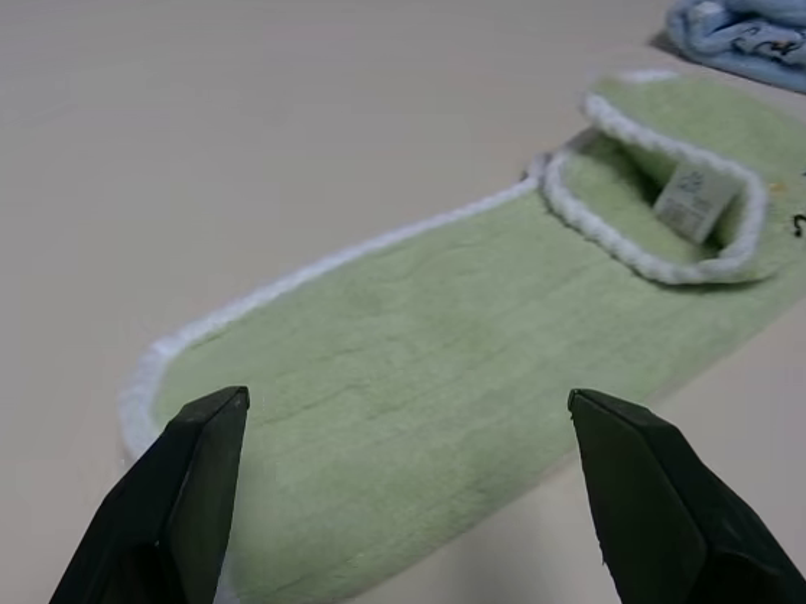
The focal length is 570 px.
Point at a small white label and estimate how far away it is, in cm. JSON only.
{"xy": [696, 192], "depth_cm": 24.0}
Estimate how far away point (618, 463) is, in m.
0.101
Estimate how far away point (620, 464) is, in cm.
10.1
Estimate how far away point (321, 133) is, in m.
0.320
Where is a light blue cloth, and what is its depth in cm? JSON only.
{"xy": [761, 39], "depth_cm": 40.3}
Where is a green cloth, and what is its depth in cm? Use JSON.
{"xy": [410, 376], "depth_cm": 20.3}
